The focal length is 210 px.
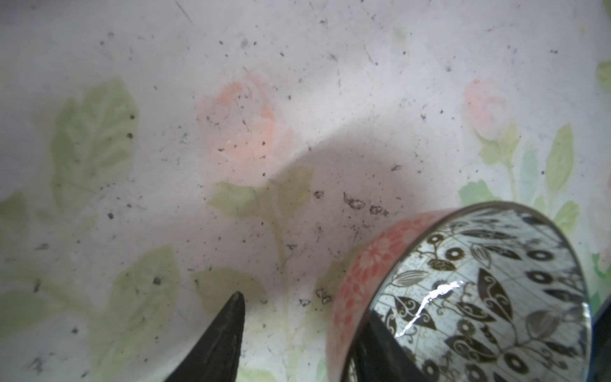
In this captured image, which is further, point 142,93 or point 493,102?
point 493,102

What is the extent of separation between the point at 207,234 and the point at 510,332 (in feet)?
0.522

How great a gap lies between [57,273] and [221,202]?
70 millimetres

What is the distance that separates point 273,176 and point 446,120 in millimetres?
116

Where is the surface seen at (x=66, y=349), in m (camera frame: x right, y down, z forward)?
(-0.098, 0.066, 0.091)

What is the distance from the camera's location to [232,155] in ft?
0.343

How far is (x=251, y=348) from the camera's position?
111 mm

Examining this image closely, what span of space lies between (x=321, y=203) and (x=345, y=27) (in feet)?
0.296

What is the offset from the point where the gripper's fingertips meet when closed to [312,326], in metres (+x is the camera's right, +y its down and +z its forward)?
(0.009, 0.024, 0.026)

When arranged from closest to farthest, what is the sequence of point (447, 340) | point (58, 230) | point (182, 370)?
1. point (182, 370)
2. point (58, 230)
3. point (447, 340)

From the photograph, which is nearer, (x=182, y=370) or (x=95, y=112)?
(x=182, y=370)

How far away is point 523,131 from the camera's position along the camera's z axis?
0.156 m

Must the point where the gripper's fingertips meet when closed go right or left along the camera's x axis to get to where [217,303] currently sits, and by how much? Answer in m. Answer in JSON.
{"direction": "left", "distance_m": 0.039}

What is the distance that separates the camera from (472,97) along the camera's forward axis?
14.2 centimetres

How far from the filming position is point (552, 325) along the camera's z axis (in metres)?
0.097

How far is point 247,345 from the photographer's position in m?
0.111

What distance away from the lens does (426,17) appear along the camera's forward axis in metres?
0.130

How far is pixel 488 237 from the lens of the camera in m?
0.101

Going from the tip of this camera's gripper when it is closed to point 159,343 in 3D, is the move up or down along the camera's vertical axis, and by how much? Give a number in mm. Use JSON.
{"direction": "down", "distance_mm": 18}

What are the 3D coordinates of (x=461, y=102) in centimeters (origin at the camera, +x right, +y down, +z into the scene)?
(10.7, -5.0, 14.0)

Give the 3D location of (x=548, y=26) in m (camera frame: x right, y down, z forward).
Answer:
(0.186, -0.108, 0.158)

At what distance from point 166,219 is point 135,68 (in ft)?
0.207

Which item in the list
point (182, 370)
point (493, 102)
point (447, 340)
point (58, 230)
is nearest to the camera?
point (182, 370)

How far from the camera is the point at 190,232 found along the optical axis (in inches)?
3.98

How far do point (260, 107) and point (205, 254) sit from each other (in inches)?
2.84

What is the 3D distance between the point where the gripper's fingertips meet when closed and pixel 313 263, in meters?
0.028

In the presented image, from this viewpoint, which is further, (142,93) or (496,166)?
(496,166)
